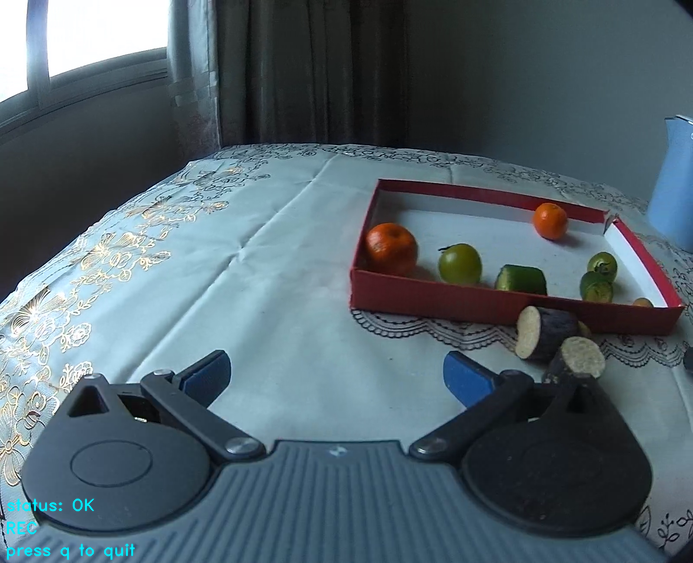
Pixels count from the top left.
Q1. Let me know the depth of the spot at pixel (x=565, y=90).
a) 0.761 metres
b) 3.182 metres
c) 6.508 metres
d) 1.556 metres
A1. a

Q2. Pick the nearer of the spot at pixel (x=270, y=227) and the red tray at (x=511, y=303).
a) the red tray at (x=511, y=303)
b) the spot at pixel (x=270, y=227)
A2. a

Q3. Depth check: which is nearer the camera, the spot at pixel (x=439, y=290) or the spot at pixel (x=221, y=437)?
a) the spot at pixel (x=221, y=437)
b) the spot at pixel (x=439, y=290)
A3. a

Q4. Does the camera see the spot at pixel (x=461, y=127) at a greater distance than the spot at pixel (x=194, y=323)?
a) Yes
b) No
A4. a

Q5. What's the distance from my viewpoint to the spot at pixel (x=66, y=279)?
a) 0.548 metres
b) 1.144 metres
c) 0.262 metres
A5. c

